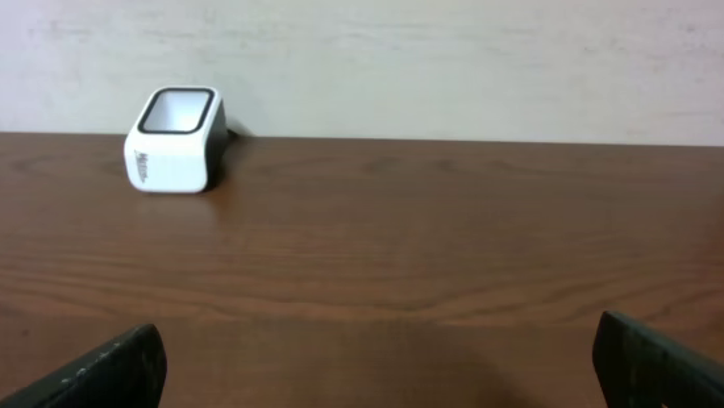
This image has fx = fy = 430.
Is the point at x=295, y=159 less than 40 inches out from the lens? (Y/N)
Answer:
Y.
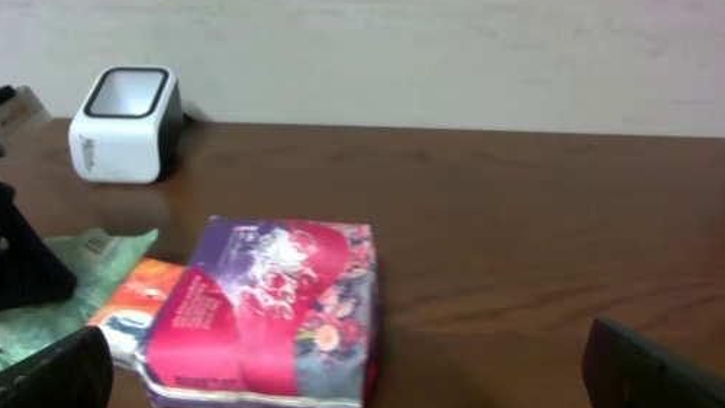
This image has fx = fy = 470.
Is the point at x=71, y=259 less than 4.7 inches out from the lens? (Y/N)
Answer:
N.
